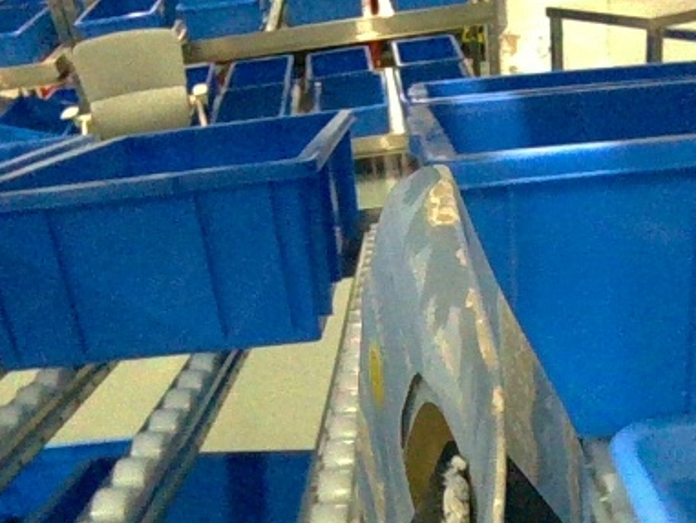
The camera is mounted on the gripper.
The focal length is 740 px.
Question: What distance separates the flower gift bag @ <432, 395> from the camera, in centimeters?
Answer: The flower gift bag @ <432, 395> sits about 10.8cm away.

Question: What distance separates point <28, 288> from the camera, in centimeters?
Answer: Point <28, 288> sits about 68.3cm away.

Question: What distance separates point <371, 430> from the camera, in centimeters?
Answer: Point <371, 430> sits about 16.8cm away.

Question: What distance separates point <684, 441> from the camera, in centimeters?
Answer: Point <684, 441> sits about 38.4cm away.

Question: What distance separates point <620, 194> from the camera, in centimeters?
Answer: Point <620, 194> sits about 35.5cm away.

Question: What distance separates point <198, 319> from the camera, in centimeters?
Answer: Point <198, 319> sits about 68.1cm away.

